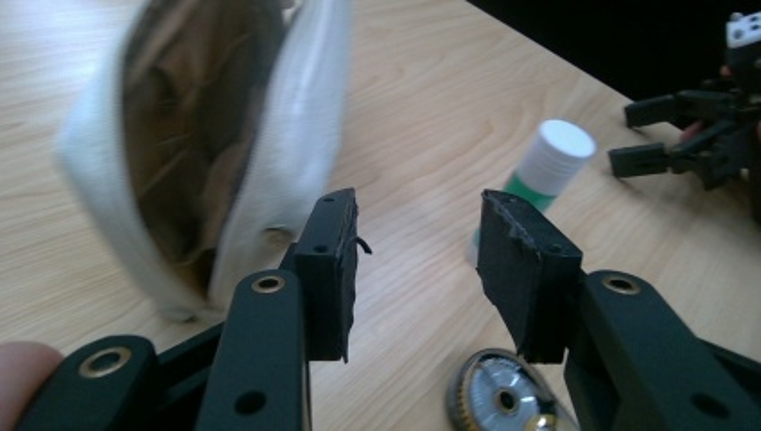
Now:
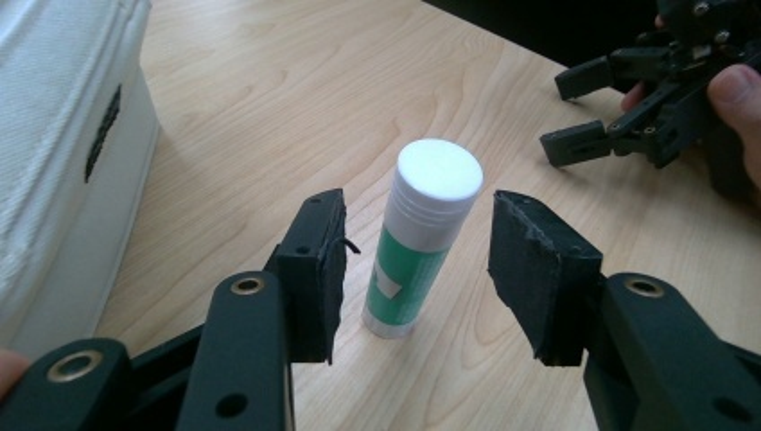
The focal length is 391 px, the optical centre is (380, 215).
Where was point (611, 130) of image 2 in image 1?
[671, 151]
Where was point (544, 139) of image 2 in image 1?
[612, 152]
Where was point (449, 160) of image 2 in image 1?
[575, 134]
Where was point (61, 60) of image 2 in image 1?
[342, 36]
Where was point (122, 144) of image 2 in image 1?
hidden
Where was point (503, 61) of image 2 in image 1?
[578, 88]
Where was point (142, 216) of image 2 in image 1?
hidden
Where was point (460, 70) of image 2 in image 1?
[541, 90]
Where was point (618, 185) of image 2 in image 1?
[669, 201]
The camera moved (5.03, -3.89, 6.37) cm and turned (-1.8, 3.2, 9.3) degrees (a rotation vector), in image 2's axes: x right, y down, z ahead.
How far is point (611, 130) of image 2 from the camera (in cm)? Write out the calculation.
Match in image 1: (671, 151)
Lens distortion: small
Without the rotation = (671, 151) rotated by (1.8, -3.2, -9.3) degrees = (626, 98)
Parallax in y = 98 - 130 = -32 px
Pixels from centre = 98 - 215 = -117 px
Depth = (focal length · move down - pixels from centre · move ahead) / parallax = (391 · (-3.89) - (-117) · 6.37) / (-32) = (-1520.99 - (-745.29)) / (-32) = -775.7 / (-32) = 24.2 cm
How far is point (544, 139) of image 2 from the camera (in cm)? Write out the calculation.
Match in image 1: (612, 152)
Lens distortion: small
Without the rotation = (612, 152) rotated by (1.8, -3.2, -9.3) degrees = (571, 107)
Parallax in y = 107 - 139 = -32 px
Pixels from centre = 107 - 215 = -108 px
Depth = (focal length · move down - pixels from centre · move ahead) / parallax = (391 · (-3.89) - (-108) · 6.37) / (-32) = (-1520.99 - (-687.96)) / (-32) = -833.03 / (-32) = 26.0 cm
